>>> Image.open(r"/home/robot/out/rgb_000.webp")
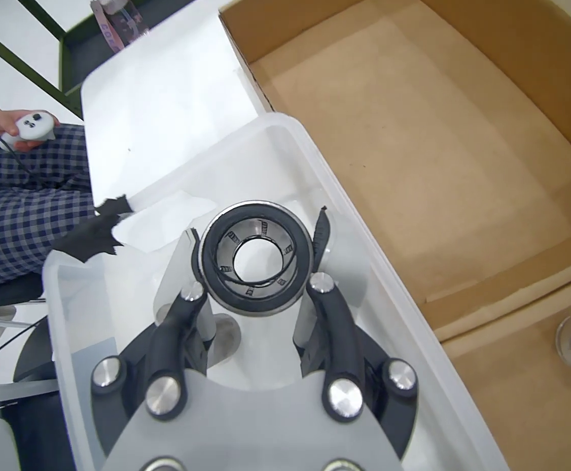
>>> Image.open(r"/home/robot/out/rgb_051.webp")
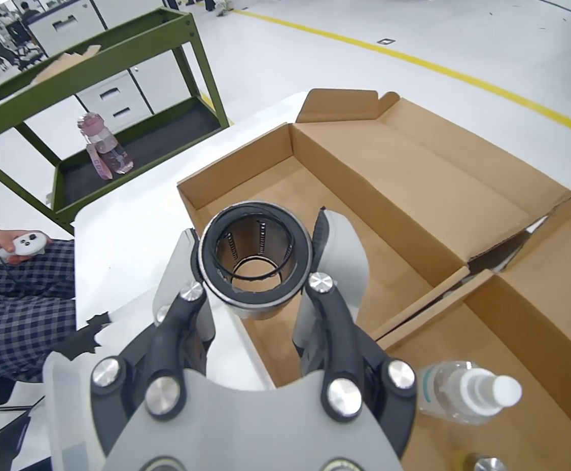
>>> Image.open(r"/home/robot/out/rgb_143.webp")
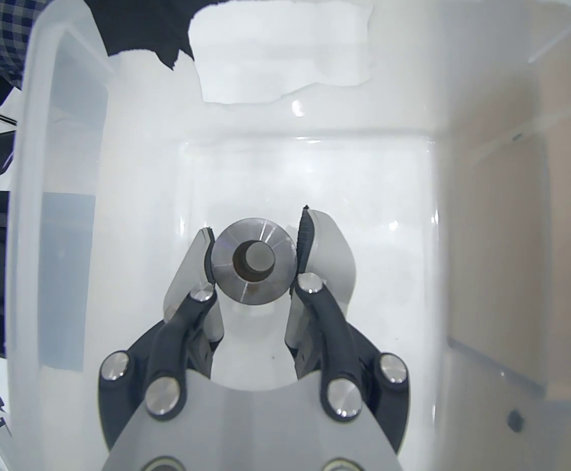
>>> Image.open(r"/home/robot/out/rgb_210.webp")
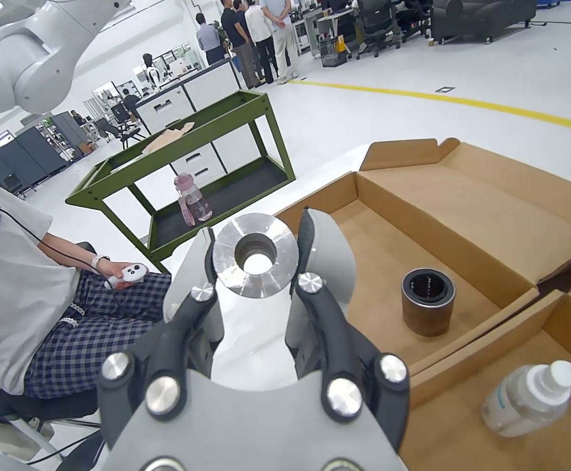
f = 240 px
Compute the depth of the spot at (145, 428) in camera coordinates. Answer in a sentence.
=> Along the camera's viewing axis, the spot at (145, 428) is 5.0 cm out.
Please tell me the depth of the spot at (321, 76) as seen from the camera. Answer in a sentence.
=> The estimated depth of the spot at (321, 76) from the camera is 369.3 cm.
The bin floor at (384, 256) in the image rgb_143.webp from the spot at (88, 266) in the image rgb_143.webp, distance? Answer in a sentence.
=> The segment joining the bin floor at (384, 256) in the image rgb_143.webp and the spot at (88, 266) in the image rgb_143.webp has a length of 19.7 cm.
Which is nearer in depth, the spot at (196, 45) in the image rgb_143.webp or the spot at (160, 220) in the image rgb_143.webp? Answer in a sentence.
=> Out of the spot at (196, 45) in the image rgb_143.webp and the spot at (160, 220) in the image rgb_143.webp, closest to the camera is the spot at (196, 45) in the image rgb_143.webp.
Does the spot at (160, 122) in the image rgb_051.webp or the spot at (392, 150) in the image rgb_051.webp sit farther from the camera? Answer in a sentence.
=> Of the pair the spot at (160, 122) in the image rgb_051.webp and the spot at (392, 150) in the image rgb_051.webp, the one farther out is the spot at (160, 122) in the image rgb_051.webp.
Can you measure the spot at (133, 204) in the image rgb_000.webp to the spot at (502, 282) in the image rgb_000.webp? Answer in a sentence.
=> In the real scene, the spot at (133, 204) in the image rgb_000.webp and the spot at (502, 282) in the image rgb_000.webp are separated by 23.7 cm, point to point.
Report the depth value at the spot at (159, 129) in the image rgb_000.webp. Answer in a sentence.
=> The camera depth at the spot at (159, 129) in the image rgb_000.webp is 28.4 cm.
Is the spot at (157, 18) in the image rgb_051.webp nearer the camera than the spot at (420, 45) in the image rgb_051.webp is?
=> Yes
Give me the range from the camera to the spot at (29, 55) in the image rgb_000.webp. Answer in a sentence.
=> The photo places the spot at (29, 55) in the image rgb_000.webp at a depth of 159.5 cm.
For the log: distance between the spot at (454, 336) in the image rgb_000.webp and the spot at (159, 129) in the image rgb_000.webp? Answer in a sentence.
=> In the real scene, the spot at (454, 336) in the image rgb_000.webp and the spot at (159, 129) in the image rgb_000.webp are separated by 34.5 cm, point to point.
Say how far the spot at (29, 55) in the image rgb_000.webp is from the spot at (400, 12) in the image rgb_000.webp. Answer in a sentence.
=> The Euclidean distance from the spot at (29, 55) in the image rgb_000.webp to the spot at (400, 12) in the image rgb_000.webp measures 288.9 cm.
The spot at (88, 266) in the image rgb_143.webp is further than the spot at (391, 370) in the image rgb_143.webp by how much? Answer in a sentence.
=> How much farther the spot at (88, 266) in the image rgb_143.webp is than the spot at (391, 370) in the image rgb_143.webp from the camera: 8.1 cm.
